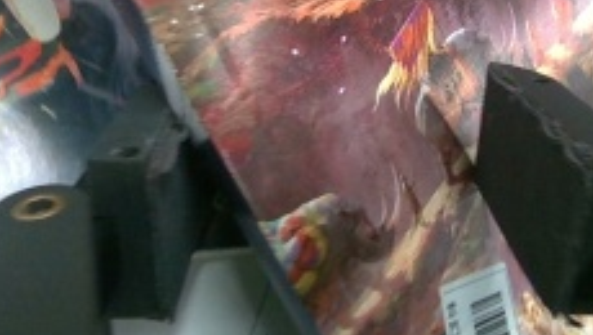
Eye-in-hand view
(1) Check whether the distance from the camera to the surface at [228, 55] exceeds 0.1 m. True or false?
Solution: False.
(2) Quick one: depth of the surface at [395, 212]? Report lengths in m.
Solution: 0.109 m.
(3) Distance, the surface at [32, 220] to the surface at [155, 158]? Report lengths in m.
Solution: 0.017 m.
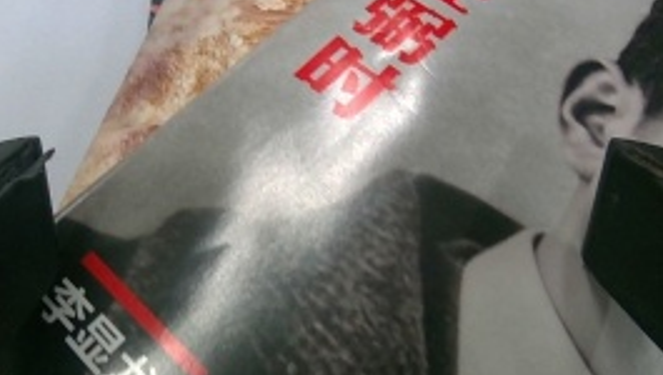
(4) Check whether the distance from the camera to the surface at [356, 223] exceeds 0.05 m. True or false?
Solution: True.
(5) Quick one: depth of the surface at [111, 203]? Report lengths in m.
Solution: 0.089 m.
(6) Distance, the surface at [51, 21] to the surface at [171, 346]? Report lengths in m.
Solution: 0.123 m.
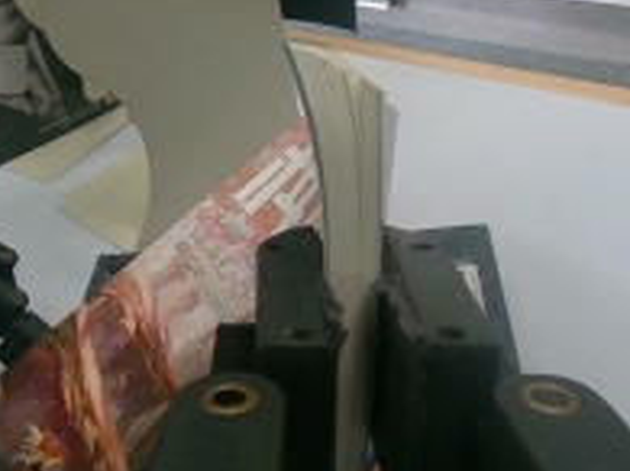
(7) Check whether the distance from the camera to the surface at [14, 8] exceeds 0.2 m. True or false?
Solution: True.
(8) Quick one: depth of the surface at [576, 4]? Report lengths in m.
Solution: 1.744 m.
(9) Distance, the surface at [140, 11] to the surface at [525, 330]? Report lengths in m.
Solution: 0.224 m.
